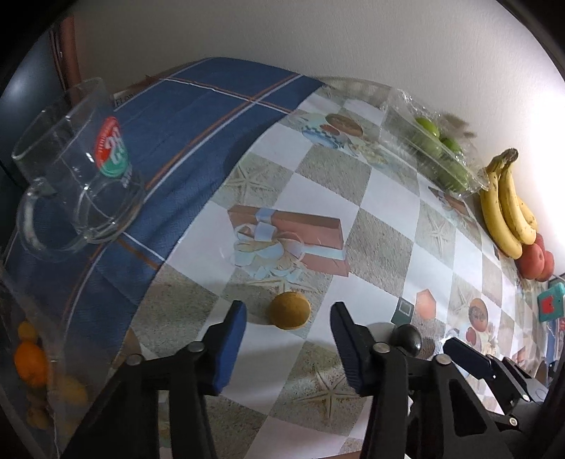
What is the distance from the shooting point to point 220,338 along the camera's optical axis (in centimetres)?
8.1

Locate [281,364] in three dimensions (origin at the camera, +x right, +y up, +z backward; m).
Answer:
(-0.003, -0.077, -0.130)

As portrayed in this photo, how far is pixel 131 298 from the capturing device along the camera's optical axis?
126 millimetres

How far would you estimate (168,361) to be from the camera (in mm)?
65

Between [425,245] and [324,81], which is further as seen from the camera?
[324,81]

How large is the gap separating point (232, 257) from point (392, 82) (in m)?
0.37

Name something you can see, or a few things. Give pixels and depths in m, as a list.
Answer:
- blue cloth (198, 117): 0.208 m
- tabletop (381, 197): 0.198 m

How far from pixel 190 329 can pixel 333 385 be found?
10.6cm

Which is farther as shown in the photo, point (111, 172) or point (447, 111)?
point (447, 111)

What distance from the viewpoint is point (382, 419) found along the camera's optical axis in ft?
0.14

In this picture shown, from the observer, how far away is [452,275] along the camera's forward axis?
18.3 centimetres

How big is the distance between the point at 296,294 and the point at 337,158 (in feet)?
0.49

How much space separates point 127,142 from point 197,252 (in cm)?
17.5

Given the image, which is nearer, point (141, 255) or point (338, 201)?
point (141, 255)

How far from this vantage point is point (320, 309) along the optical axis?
0.490ft

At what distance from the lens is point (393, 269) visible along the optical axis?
172mm

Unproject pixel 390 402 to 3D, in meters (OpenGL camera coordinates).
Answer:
(0.032, -0.046, -0.048)

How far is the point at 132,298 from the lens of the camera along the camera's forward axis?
0.412 ft
